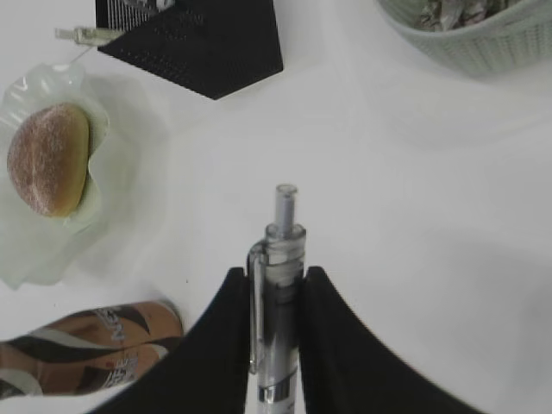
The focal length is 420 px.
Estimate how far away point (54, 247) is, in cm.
43.0
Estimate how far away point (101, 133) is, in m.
0.43
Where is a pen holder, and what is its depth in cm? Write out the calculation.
Location: (211, 47)
Endpoints: (98, 49), (279, 49)
Apparent size = 279 - 98 = 181 px
Actual size ≈ 12.7 cm
Depth = focal length · actual size / apparent size = 420 · 12.7 / 181 = 29.5 cm
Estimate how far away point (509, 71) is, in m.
0.23
